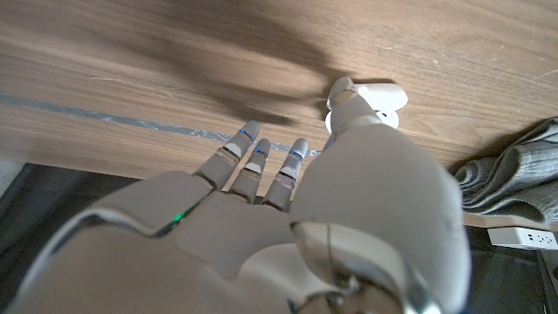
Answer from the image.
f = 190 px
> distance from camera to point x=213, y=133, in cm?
24.8 cm
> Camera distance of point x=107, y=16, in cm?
12.8 cm
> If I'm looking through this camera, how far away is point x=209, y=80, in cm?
16.9 cm
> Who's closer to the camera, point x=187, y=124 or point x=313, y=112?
point x=313, y=112
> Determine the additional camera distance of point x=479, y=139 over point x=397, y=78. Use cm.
6.1 cm
